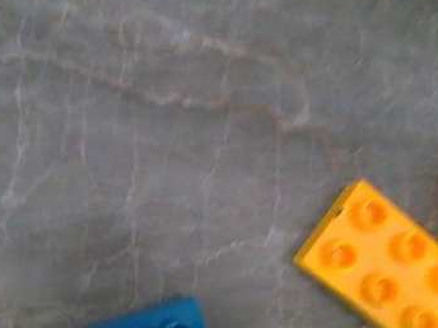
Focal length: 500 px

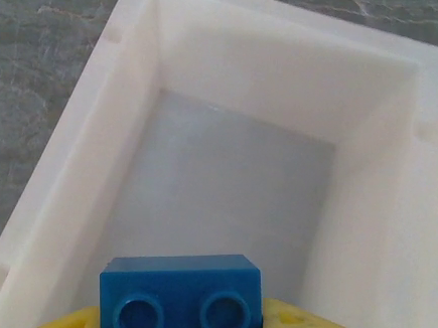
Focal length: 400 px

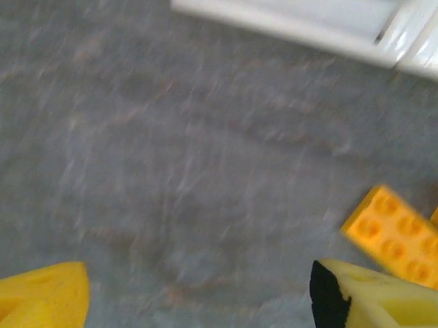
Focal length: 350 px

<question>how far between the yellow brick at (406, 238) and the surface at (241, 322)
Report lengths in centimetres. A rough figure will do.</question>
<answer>10</answer>
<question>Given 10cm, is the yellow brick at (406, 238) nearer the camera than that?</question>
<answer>No.</answer>
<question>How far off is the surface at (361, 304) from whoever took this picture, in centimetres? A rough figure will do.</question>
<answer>7</answer>
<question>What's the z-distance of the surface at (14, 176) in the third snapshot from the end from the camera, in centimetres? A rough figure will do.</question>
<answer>14</answer>
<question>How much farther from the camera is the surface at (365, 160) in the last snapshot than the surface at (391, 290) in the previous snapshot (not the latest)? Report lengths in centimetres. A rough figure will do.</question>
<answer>8</answer>
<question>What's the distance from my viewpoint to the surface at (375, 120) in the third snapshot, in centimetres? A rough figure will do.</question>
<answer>21</answer>
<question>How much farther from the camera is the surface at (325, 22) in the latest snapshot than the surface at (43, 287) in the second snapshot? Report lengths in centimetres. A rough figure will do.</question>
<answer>4</answer>
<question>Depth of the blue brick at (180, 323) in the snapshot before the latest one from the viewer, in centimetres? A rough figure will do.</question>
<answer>7</answer>
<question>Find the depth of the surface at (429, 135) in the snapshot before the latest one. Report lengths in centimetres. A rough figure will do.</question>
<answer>14</answer>
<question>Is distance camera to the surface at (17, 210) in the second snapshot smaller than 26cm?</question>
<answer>Yes.</answer>
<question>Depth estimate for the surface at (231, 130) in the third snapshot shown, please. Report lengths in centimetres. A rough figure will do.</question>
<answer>19</answer>
